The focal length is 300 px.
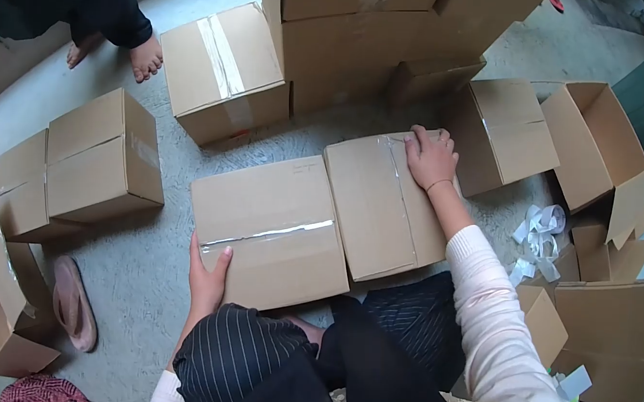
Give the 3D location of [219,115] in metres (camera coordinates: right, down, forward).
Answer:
(-0.197, -0.166, 0.532)

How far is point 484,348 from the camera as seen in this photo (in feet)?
0.86

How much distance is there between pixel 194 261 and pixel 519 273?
770 mm

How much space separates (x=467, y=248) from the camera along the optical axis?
14.81 inches

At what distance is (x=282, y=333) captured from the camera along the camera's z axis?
0.911 ft

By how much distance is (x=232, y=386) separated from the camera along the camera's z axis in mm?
216

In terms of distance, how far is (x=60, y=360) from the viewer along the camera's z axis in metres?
0.51

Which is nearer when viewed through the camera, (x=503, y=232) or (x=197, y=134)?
(x=197, y=134)

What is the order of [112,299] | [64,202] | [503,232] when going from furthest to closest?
[503,232]
[112,299]
[64,202]

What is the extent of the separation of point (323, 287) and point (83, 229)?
620 millimetres

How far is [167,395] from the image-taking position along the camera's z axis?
1.028ft

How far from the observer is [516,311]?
28.4 cm

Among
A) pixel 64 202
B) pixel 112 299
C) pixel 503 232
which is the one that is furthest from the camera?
pixel 503 232

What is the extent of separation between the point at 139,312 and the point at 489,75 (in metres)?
1.19

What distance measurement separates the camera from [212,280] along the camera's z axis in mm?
429

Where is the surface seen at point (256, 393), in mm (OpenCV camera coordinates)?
(-52, 168, 214)

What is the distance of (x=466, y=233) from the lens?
1.286 ft

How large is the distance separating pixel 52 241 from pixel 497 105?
3.857ft

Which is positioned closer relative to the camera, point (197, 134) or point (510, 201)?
point (197, 134)

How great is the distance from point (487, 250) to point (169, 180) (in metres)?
0.65

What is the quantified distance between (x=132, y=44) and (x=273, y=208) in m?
0.67

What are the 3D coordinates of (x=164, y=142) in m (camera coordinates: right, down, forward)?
(-0.380, -0.143, 0.637)
